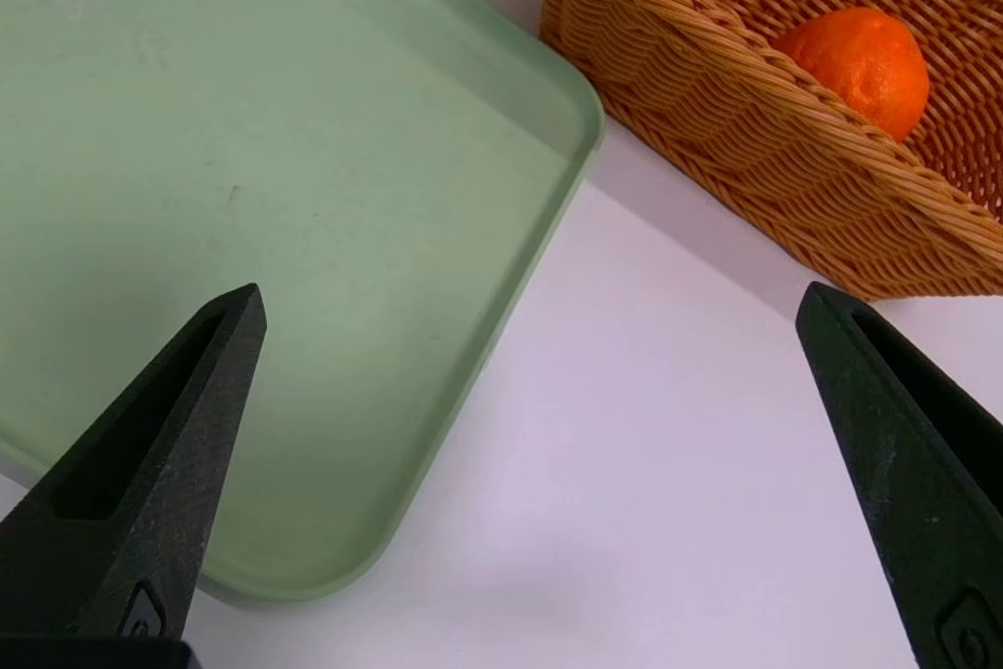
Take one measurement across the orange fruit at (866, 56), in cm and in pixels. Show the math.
Actual size ≈ 6.0 cm
Endpoints: (817, 18), (925, 103)
Apparent size = √((925 − 817)² + (103 − 18)²) = 137 px
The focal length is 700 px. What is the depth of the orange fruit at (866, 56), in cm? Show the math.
Depth = focal length × actual size / apparent size = 700 × 6.0 / 137 = 30.7 cm
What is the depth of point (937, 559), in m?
0.079
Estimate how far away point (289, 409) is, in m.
0.230
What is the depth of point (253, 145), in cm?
26.4
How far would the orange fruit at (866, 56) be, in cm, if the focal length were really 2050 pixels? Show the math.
Depth = focal length × actual size / apparent size = 2050 × 6.0 / 137 = 89.8 cm
